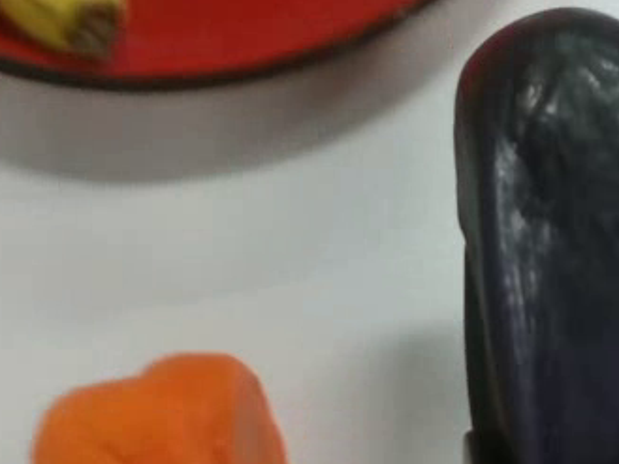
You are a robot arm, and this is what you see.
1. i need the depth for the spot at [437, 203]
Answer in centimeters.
It's about 30.2 cm away.
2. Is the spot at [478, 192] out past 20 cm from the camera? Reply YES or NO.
NO
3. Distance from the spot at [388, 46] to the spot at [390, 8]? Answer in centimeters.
It's about 3.1 cm.
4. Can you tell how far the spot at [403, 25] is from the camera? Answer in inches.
I'd say 12.4 in.
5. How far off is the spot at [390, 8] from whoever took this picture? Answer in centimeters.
The depth is 28.4 cm.
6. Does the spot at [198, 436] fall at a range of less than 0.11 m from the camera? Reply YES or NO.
NO
